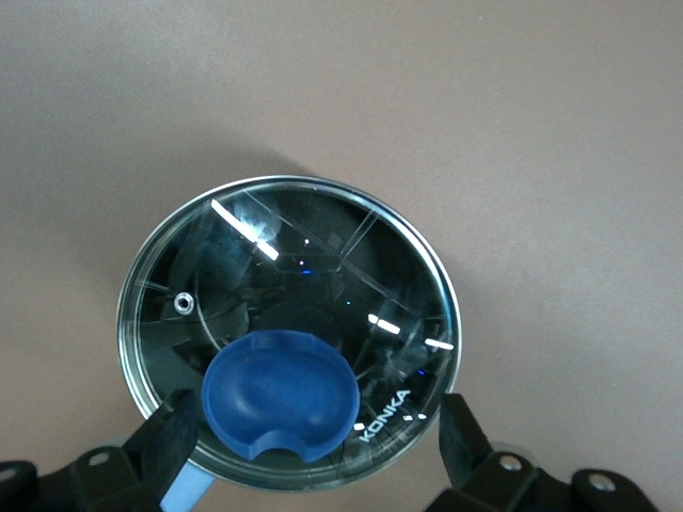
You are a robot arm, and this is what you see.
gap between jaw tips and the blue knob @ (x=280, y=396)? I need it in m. About 0.018 m.
